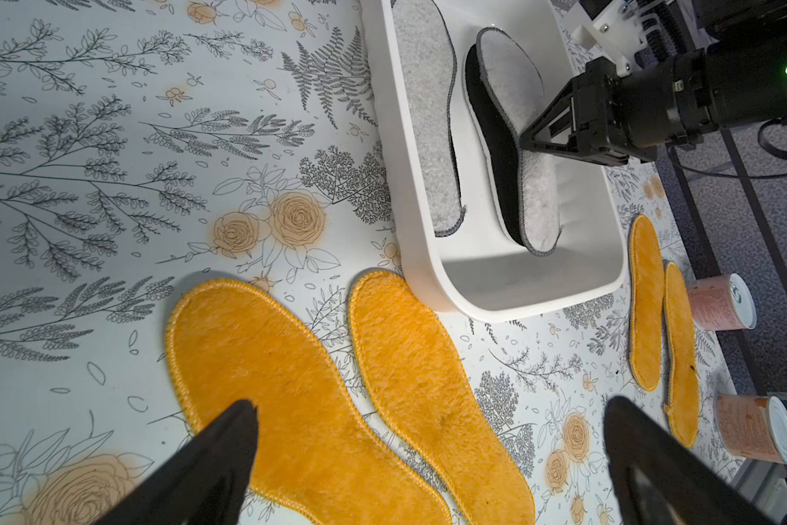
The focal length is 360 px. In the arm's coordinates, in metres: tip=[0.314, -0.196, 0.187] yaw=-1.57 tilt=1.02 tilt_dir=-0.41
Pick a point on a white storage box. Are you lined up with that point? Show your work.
White storage box: pixel (471, 273)
Where the gripper would land, going straight down: (279, 397)
Offset right in the picture ≈ 0.155 m
Offset up in the picture ≈ 0.094 m
Picture right, in the arm's axes = (cos(yaw), sin(yaw)) = (cos(-1.57), sin(-1.57)) = (0.001, -1.000)
Picture up, in the arm's axes = (-sin(yaw), cos(yaw)) = (1.000, 0.001)
Move = offset right · picture right + offset up · picture up = 0.155 · (0.001, -1.000) + 0.094 · (1.000, 0.001) = (0.094, -0.155) m
Target = tip + move = (0.314, -0.196) + (0.094, -0.155) = (0.408, -0.351) m
Distance to move = √(0.094² + (-0.155)²) = 0.181 m
Lined up (within 0.02 m)? 0.181 ≥ 0.02, so no
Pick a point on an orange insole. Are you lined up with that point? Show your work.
Orange insole: pixel (408, 357)
Where the gripper would land, going straight down: (279, 397)
Offset right in the picture ≈ 0.091 m
Offset up in the picture ≈ 0.024 m
Picture right, in the arm's axes = (cos(yaw), sin(yaw)) = (cos(-1.57), sin(-1.57)) = (0.001, -1.000)
Picture up, in the arm's axes = (-sin(yaw), cos(yaw)) = (1.000, 0.001)
Move = offset right · picture right + offset up · picture up = 0.091 · (0.001, -1.000) + 0.024 · (1.000, 0.001) = (0.024, -0.091) m
Target = tip + move = (0.314, -0.196) + (0.024, -0.091) = (0.338, -0.287) m
Distance to move = √(0.024² + (-0.091)²) = 0.094 m
Lined up (within 0.02 m)? 0.094 ≥ 0.02, so no
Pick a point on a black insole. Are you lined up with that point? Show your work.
Black insole: pixel (500, 141)
Where the gripper would land, going straight down: (279, 397)
Offset right in the picture ≈ 0.181 m
Offset up in the picture ≈ 0.226 m
Picture right, in the arm's axes = (cos(yaw), sin(yaw)) = (cos(-1.57), sin(-1.57)) = (0.001, -1.000)
Picture up, in the arm's axes = (-sin(yaw), cos(yaw)) = (1.000, 0.001)
Move = offset right · picture right + offset up · picture up = 0.181 · (0.001, -1.000) + 0.226 · (1.000, 0.001) = (0.226, -0.181) m
Target = tip + move = (0.314, -0.196) + (0.226, -0.181) = (0.540, -0.377) m
Distance to move = √(0.226² + (-0.181)²) = 0.290 m
Lined up (within 0.02 m)? 0.290 ≥ 0.02, so no
